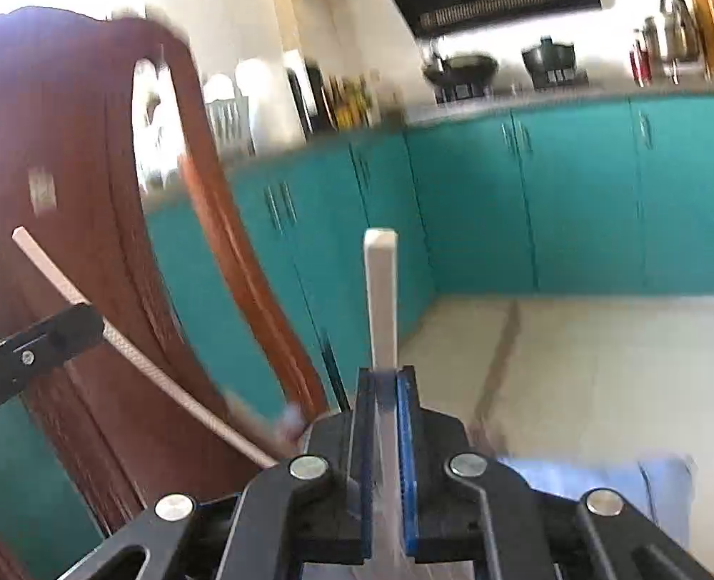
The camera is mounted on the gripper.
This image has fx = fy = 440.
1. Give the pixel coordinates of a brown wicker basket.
No brown wicker basket in view, so I can't say.
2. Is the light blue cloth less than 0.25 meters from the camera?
nope
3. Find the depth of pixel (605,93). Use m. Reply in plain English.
It's about 1.15 meters away.
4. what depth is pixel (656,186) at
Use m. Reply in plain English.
Maybe 1.18 meters.
